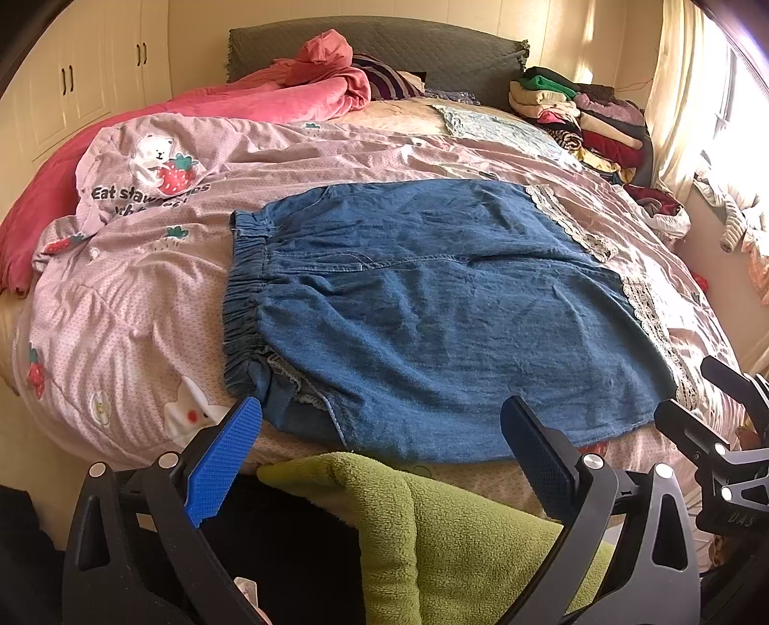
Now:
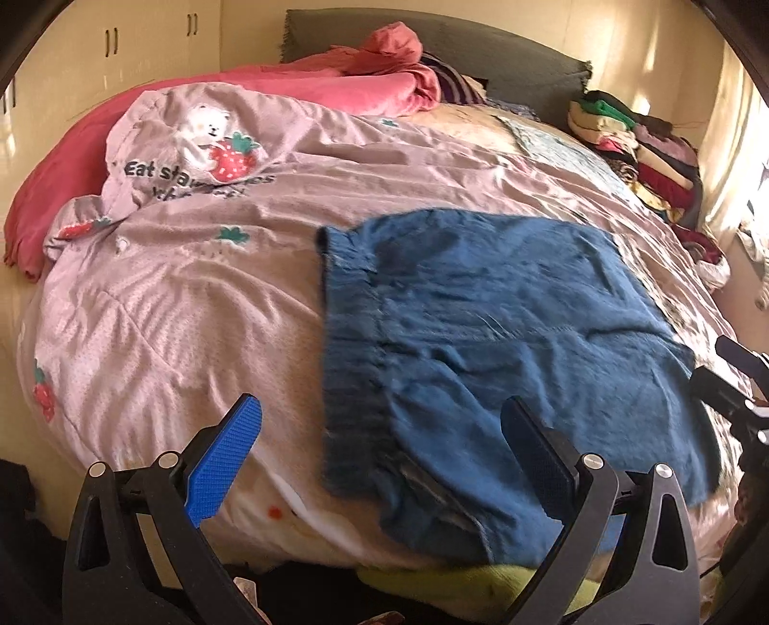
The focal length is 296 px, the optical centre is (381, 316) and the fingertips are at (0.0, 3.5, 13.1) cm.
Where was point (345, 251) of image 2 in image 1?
[249, 225]
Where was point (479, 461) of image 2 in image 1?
[329, 350]
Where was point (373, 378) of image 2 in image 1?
[252, 299]
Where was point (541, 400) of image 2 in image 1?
[402, 309]
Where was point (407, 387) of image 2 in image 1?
[274, 301]
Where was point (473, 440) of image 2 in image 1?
[322, 332]
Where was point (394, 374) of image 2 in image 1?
[266, 294]
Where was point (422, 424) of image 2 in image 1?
[281, 322]
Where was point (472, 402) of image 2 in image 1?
[327, 308]
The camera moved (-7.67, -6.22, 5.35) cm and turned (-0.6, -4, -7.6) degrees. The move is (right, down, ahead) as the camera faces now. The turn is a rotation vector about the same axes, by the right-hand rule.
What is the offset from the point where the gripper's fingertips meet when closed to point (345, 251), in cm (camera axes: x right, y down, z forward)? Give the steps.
In image 1: (249, 225)
Lens distortion: too large to triangulate
Depth ≈ 23.4 cm
Right of the camera = (x - centre x) × depth / focal length = (345 - 381) × 23.4 / 296 = -2.8 cm
Down from the camera = (y - centre y) × depth / focal length = (251 - 316) × 23.4 / 296 = -5.1 cm
Offset = (right, down, depth) - fingertips = (-2.8, -5.1, 23.4) - (0.0, 3.5, 13.1) = (-2.8, -8.6, 10.3) cm
Would the fingertips close on that exact spot? no
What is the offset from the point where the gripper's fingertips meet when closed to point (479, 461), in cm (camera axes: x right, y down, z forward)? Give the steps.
In image 1: (329, 350)
Lens distortion: too large to triangulate
Depth ≈ 14.0 cm
Right of the camera ≈ 5.3 cm
Down from the camera ≈ 7.9 cm
Offset = (right, down, depth) - fingertips = (5.3, 7.9, 14.0) - (0.0, 3.5, 13.1) = (5.3, 4.4, 0.9) cm
Would the fingertips close on that exact spot? no
